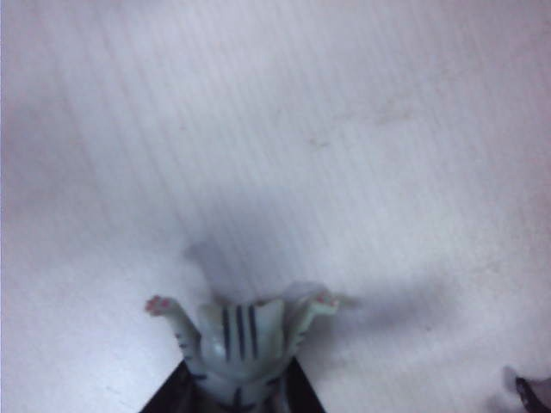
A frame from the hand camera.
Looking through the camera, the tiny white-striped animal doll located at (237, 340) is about 8.6 cm away.
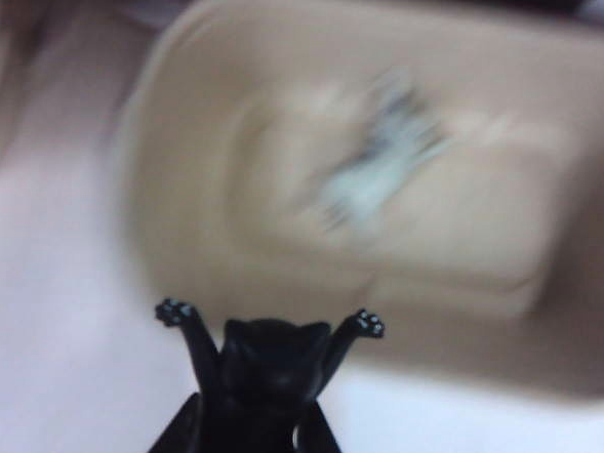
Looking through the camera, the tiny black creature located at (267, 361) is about 8.8 cm away.
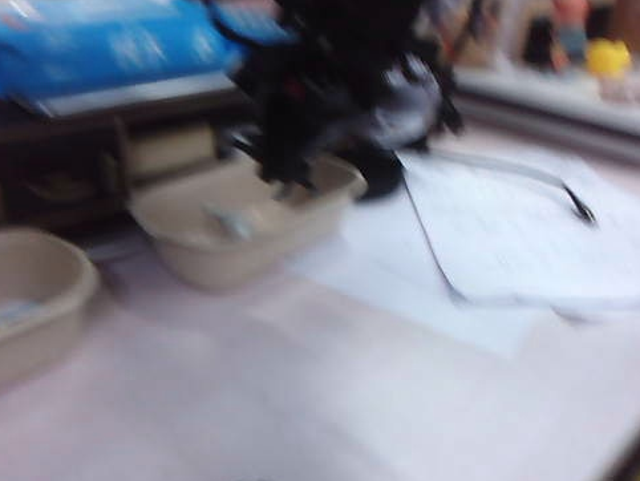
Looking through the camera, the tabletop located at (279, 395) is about 34.0 cm away.
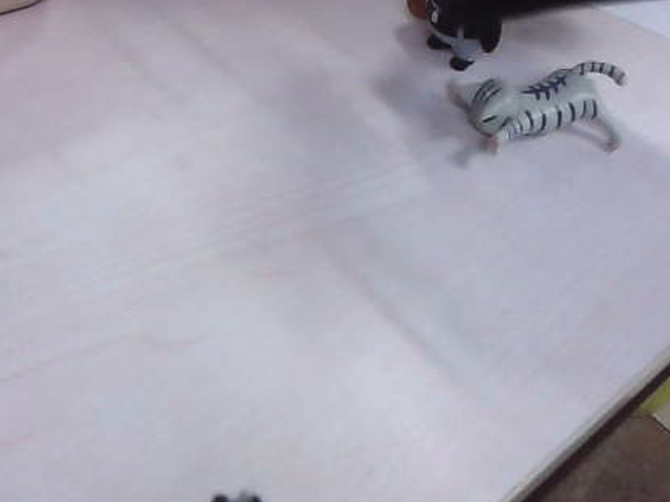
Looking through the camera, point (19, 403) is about 18.3 cm away.
